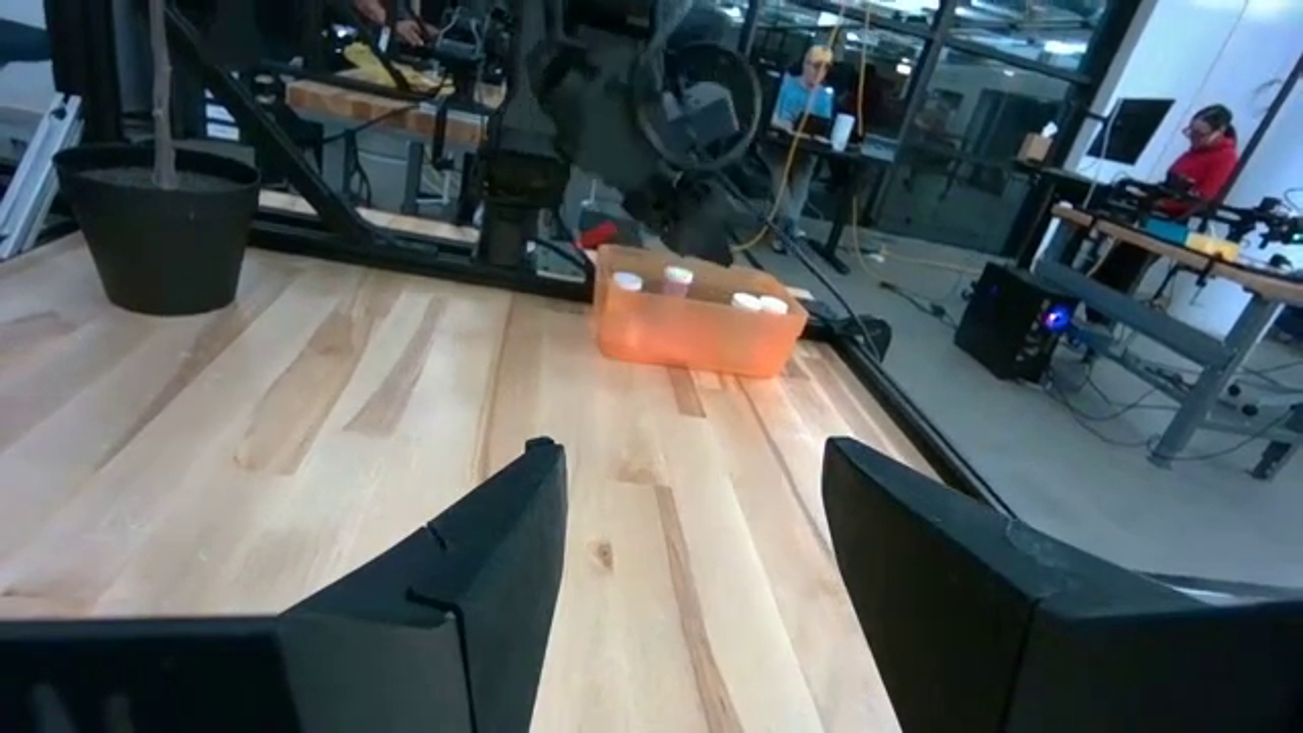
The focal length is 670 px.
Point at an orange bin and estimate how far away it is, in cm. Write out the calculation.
Position in the image: (689, 332)
Edges: (596, 299), (802, 329)
Size in the image = √((802 - 596)² + (329 - 299)²) = 208 px
Actual size ≈ 18.2 cm
Depth = focal length × actual size / size in the image = 670 × 18.2 / 208 = 58.6 cm
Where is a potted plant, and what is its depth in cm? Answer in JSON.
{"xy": [159, 200], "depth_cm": 42.6}
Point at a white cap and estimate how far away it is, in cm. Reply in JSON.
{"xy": [770, 304], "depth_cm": 59.9}
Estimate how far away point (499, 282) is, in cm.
65.8
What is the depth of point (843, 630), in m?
0.35
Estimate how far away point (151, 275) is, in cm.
45.5
